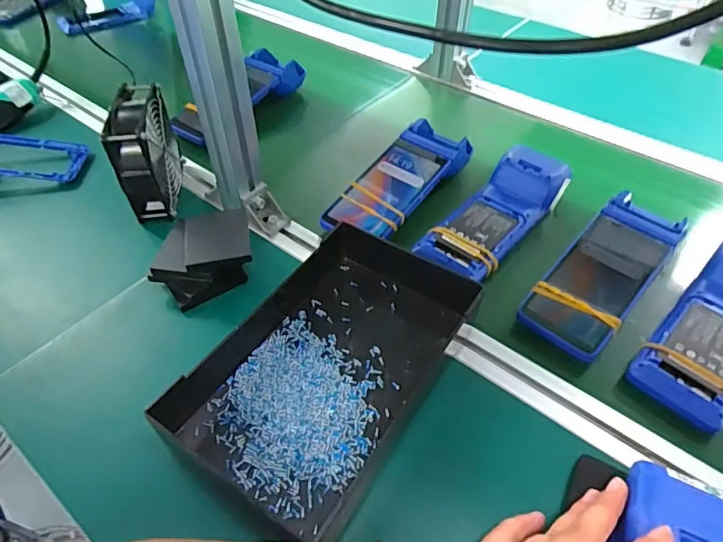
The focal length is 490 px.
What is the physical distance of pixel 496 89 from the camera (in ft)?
2.66

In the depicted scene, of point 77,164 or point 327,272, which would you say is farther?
point 77,164

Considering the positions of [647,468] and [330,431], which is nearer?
[647,468]

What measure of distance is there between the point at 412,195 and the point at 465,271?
0.12 meters

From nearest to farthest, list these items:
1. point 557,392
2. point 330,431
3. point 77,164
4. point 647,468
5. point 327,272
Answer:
point 647,468 → point 330,431 → point 557,392 → point 327,272 → point 77,164

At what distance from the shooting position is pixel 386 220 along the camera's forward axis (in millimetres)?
558

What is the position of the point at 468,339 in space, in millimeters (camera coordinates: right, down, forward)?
(103, 66, 472)

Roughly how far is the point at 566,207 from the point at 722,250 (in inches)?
7.29

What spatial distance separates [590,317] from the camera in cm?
46.3

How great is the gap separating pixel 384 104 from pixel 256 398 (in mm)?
587

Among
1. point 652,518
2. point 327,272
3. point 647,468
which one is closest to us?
point 652,518

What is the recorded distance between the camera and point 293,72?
772mm

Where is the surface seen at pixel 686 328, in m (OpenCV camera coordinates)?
(0.304, 0.054, 0.462)

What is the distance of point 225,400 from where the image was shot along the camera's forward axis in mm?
420

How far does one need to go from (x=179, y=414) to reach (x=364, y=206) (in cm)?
29.6

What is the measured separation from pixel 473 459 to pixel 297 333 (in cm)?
19.1

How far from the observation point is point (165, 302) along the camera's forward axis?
500 millimetres

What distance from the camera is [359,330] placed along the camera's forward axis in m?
0.47

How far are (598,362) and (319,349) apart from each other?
0.867 feet

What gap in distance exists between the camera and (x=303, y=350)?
454 millimetres

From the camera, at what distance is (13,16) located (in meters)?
1.04

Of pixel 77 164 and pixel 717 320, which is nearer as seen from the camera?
pixel 717 320

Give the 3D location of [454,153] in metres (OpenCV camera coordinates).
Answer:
(0.113, -0.142, 0.598)
